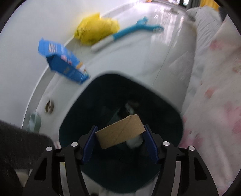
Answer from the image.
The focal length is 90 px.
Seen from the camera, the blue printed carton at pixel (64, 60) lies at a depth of 13.0 in.
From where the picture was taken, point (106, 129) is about 3.6 in away.
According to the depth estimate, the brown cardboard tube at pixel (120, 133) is 3.4 in from the camera.
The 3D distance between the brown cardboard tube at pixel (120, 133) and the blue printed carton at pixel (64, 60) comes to 16.0 in.
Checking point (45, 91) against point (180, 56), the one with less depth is point (180, 56).
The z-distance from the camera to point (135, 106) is 15.4 in.
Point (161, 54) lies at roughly 19.8 in from the camera.
